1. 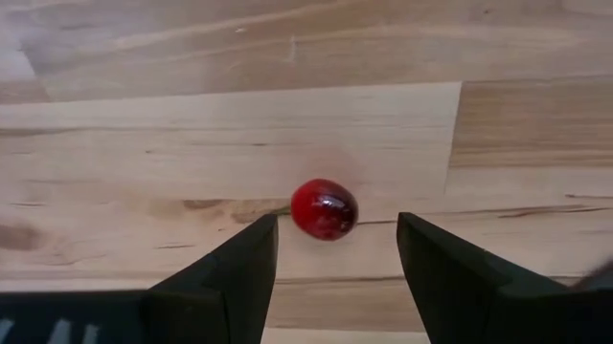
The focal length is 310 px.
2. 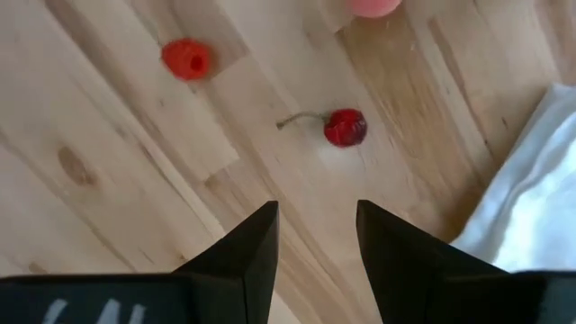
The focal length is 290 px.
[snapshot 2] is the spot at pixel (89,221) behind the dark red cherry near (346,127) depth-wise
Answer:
yep
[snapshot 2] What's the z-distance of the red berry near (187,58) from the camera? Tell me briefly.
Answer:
Around 15.4 centimetres.
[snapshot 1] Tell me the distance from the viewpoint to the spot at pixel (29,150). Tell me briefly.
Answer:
Close to 12.4 centimetres.
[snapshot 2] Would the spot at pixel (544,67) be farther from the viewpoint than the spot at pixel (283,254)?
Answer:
nope
